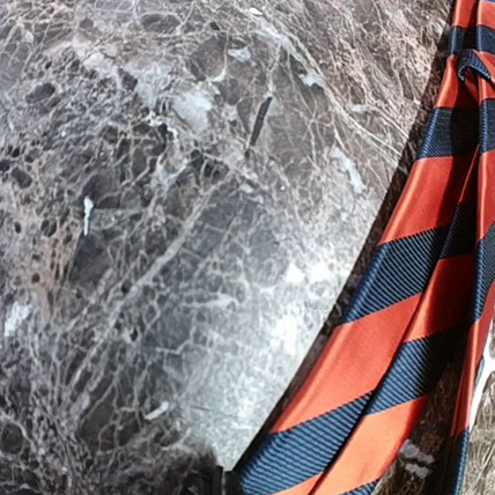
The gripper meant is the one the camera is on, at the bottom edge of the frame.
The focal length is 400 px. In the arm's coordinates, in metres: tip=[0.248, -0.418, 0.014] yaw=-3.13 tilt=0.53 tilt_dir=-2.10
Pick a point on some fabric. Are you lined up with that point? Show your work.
Fabric: at (419, 311)
Spot straight below the gripper: (208, 482)
Error right in the image ≈ 0.069 m
Error up in the image ≈ 0.043 m
Image right, in the arm's axes = (cos(yaw), sin(yaw)) = (cos(-3.13), sin(-3.13)) = (-1.000, -0.012)
Image up, in the arm's axes = (-sin(yaw), cos(yaw)) = (0.012, -1.000)
Move = error right × image right + error up × image up = 0.069 × (-1.000, -0.012) + 0.043 × (0.012, -1.000) = (-0.068, -0.044) m
Goal = tip + move = (0.248, -0.418) + (-0.068, -0.044) = (0.180, -0.462) m
Distance to move = √((-0.068)² + (-0.044)²) = 0.081 m
Lined up (within 0.02 m)? 0.081 ≥ 0.02, so no
